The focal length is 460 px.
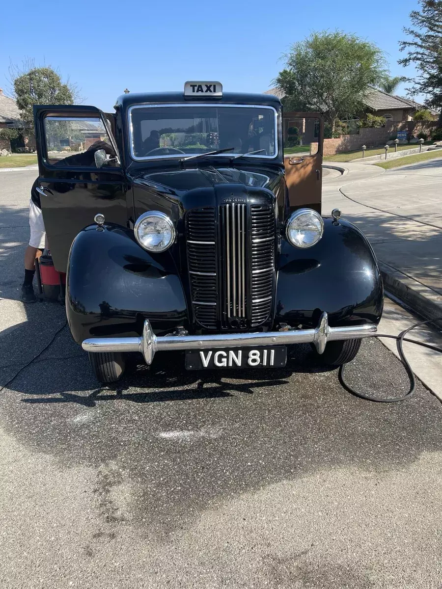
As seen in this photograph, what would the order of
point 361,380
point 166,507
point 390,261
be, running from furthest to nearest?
point 390,261
point 361,380
point 166,507

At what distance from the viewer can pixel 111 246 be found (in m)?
3.14

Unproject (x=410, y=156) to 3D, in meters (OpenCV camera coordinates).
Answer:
(9.79, -7.13, 23.66)

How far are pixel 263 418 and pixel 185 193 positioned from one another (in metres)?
1.62

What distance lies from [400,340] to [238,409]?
5.65ft

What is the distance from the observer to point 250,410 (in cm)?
317

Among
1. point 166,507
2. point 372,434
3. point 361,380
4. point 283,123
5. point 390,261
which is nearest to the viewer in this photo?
point 166,507

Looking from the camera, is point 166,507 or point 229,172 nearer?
point 166,507

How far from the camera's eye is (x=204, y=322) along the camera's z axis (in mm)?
3104

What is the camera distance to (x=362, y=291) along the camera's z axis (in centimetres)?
310

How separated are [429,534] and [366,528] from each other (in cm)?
29

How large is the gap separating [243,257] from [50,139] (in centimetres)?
267

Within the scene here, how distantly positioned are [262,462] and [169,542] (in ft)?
2.41

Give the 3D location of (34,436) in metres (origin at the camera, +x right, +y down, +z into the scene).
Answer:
(-1.19, 0.90, 2.93)

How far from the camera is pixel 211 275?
119 inches

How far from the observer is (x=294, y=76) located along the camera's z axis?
34344 mm

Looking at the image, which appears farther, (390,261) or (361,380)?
(390,261)

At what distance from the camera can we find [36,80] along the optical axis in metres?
39.8

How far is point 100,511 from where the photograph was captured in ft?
7.62

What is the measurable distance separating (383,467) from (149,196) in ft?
8.51

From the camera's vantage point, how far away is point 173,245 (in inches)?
126

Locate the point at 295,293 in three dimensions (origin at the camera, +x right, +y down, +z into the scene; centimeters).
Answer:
(51, -1, 312)

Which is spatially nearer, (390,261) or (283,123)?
(283,123)
